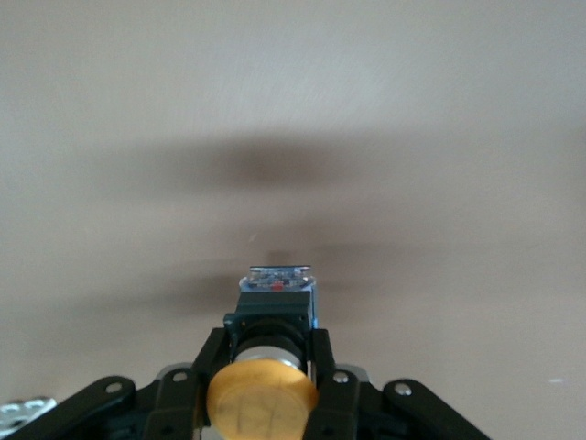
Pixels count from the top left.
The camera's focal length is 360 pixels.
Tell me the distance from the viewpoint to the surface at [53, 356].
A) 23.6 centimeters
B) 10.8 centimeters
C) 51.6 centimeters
A
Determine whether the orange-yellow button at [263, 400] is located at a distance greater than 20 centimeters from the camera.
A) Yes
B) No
B
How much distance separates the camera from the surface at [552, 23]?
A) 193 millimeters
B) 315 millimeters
A
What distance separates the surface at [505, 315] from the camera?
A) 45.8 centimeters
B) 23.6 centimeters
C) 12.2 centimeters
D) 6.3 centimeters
B
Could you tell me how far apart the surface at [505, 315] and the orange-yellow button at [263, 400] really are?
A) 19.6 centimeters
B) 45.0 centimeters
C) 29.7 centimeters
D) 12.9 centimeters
A
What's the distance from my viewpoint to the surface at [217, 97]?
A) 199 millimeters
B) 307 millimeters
A
